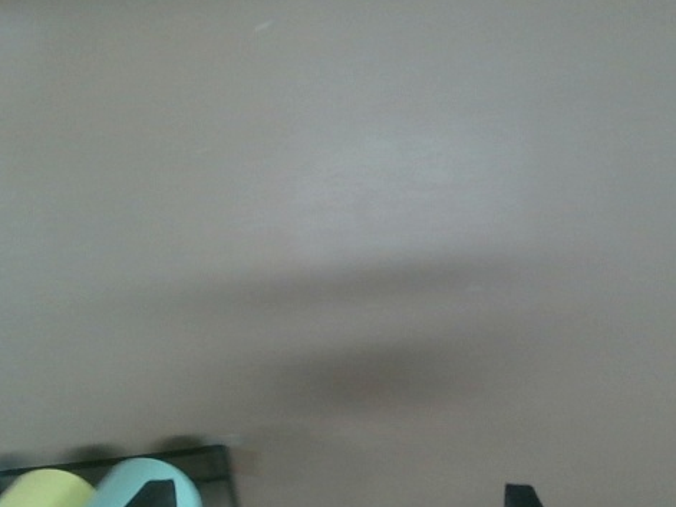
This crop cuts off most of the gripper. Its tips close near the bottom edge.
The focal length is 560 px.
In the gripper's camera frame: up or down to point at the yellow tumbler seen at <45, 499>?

down

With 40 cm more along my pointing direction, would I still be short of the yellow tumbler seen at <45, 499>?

no

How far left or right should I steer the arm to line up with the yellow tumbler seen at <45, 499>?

22.5 cm to the left

